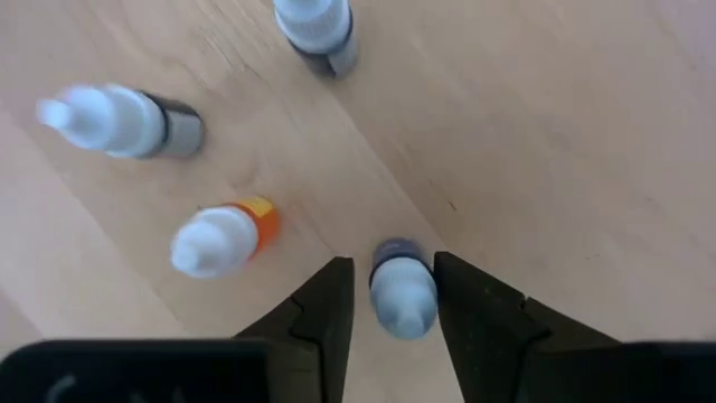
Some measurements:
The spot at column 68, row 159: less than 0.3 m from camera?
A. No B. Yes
B. Yes
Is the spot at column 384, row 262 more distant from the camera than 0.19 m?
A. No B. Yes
A. No
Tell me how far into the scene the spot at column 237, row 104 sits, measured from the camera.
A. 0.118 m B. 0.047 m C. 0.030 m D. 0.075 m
A. 0.118 m
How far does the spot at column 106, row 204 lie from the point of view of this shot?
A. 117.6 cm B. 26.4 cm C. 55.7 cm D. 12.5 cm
D. 12.5 cm
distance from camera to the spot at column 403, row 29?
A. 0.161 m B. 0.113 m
B. 0.113 m
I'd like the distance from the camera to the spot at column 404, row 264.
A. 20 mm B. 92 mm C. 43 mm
B. 92 mm
